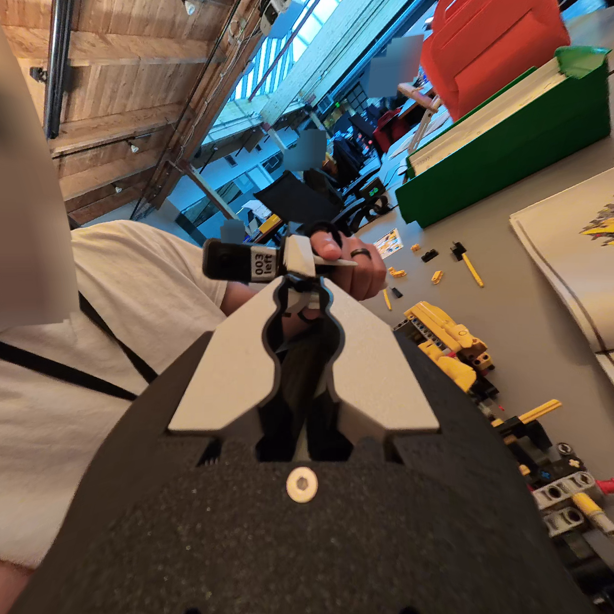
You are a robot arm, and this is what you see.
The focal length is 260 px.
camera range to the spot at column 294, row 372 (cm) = 41.7
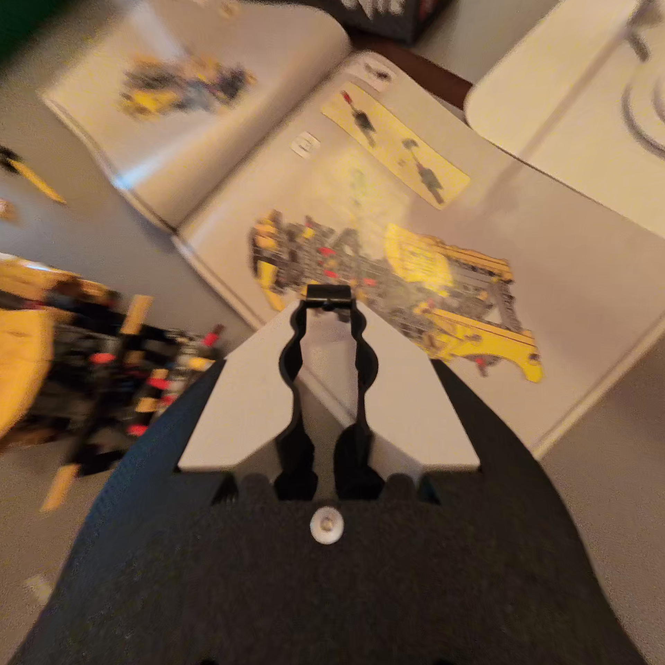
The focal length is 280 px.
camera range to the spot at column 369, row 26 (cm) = 21.5
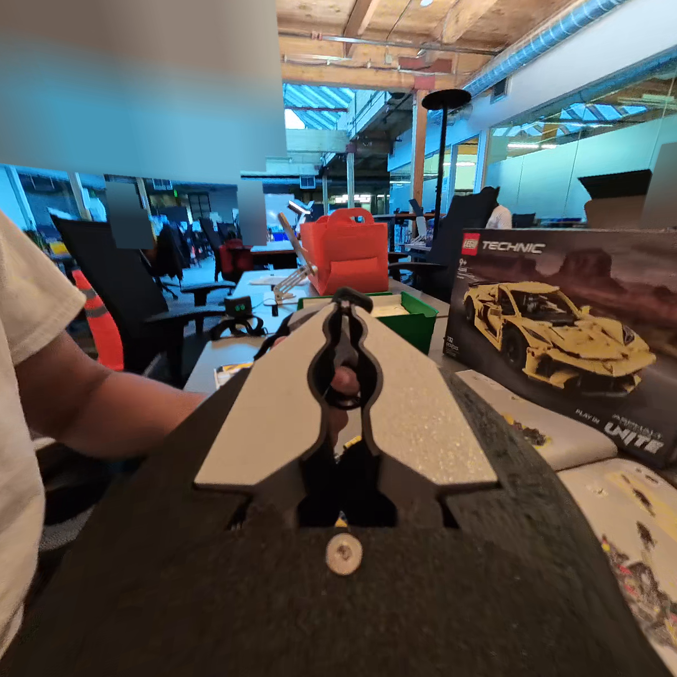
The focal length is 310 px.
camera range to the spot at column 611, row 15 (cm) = 325.5
